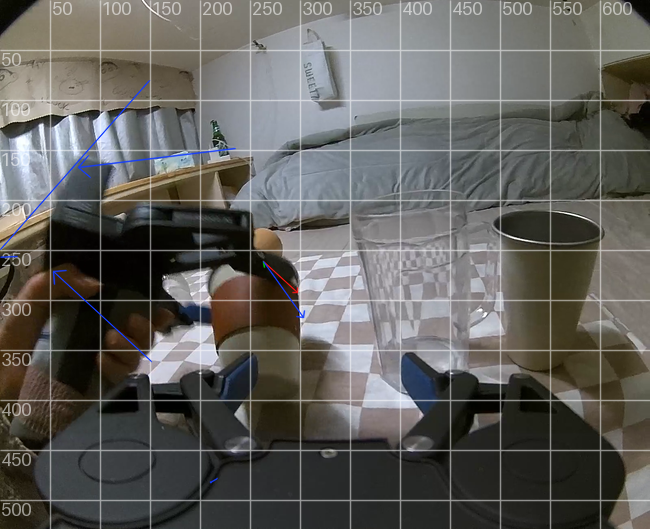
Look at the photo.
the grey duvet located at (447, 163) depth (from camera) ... 956mm.
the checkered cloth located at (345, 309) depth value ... 337mm.
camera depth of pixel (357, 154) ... 1070mm.
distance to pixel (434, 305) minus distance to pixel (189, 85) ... -1141mm.
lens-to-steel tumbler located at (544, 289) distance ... 150mm.
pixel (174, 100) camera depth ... 1222mm.
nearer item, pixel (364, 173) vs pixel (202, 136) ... Pixel (364, 173).
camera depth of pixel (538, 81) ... 953mm.
